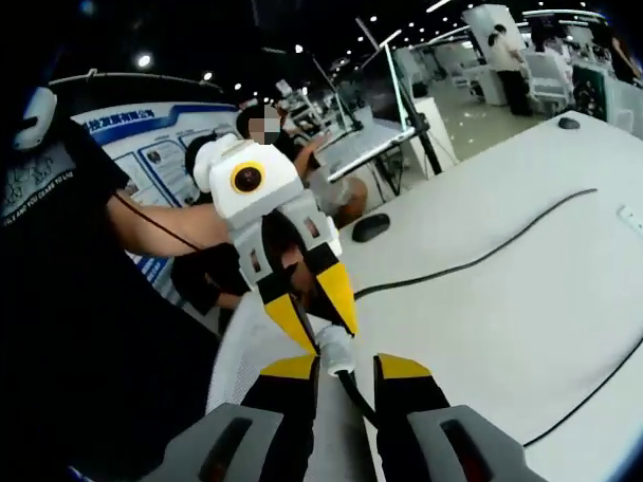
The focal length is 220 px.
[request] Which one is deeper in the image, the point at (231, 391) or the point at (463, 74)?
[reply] The point at (463, 74)
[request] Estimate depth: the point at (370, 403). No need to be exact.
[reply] 9 inches
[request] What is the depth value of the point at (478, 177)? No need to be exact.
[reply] 18 inches
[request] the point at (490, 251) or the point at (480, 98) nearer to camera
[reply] The point at (490, 251)
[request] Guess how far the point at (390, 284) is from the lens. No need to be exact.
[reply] 15 inches
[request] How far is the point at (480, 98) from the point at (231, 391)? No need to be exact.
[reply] 185 inches
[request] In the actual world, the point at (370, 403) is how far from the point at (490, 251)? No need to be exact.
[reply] 12 inches
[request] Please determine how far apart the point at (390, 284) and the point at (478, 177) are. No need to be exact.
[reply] 14 inches
